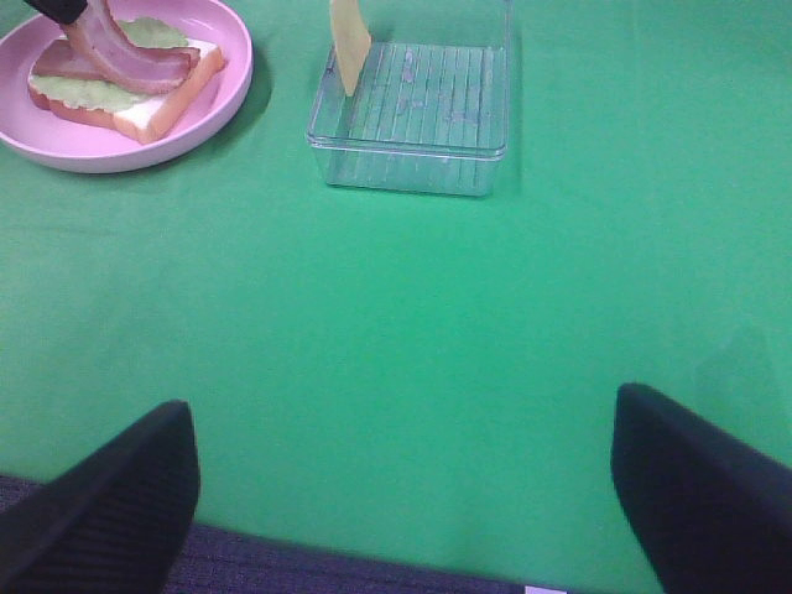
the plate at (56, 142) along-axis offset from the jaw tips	37.6 centimeters
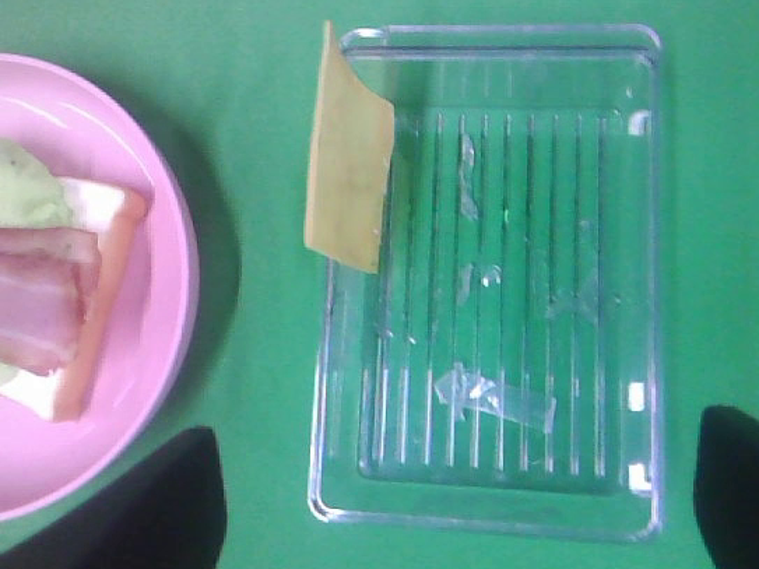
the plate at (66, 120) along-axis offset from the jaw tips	25.2 centimeters
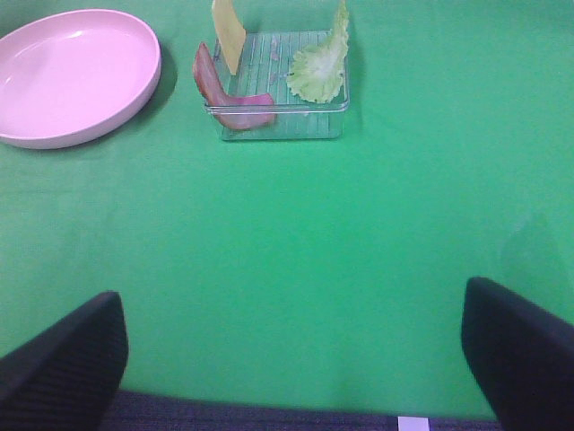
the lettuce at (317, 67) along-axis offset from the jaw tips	40.8 centimeters
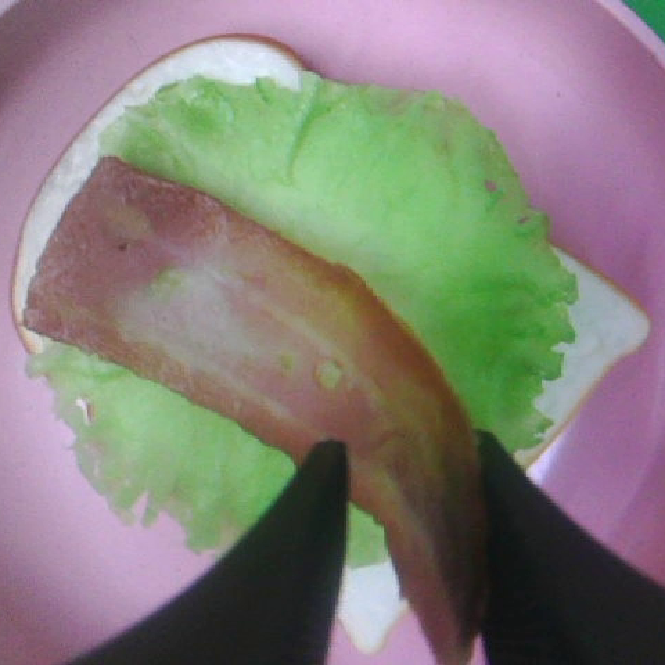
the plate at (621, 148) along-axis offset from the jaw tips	7.6 centimeters
